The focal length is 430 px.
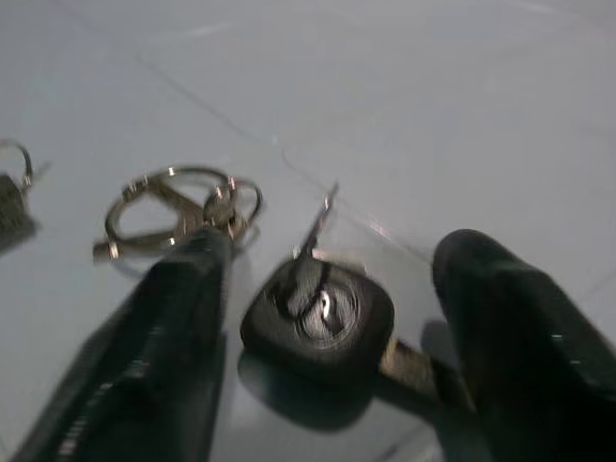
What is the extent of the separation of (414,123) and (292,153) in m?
0.052

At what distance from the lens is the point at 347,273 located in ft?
0.332

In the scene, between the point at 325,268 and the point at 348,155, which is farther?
the point at 348,155

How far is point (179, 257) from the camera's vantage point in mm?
87

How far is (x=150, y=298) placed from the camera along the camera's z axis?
0.235ft

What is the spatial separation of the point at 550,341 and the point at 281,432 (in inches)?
2.21

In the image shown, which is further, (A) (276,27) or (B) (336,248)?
(A) (276,27)

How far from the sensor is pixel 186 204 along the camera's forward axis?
13.1 cm

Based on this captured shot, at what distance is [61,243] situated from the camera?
12.3 cm

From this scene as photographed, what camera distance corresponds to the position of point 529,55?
0.212 metres

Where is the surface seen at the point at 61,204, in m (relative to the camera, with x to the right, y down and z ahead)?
(-0.077, -0.008, 0.133)

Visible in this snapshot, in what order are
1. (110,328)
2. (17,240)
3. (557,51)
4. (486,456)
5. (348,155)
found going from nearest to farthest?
1. (110,328)
2. (486,456)
3. (17,240)
4. (348,155)
5. (557,51)

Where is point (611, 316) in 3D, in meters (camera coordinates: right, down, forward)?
(0.078, 0.022, 0.114)

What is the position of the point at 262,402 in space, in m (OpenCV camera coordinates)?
(-0.010, 0.038, 0.096)

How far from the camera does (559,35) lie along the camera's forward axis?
22.9 centimetres

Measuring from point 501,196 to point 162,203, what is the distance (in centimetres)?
11.0

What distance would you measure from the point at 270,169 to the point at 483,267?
0.084 meters

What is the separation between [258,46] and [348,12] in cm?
6.5

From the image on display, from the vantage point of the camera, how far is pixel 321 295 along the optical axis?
0.317 feet

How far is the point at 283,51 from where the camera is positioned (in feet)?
0.672

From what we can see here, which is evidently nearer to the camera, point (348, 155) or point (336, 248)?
point (336, 248)

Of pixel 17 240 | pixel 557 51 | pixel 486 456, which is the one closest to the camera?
pixel 486 456

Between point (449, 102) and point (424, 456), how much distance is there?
0.460 ft
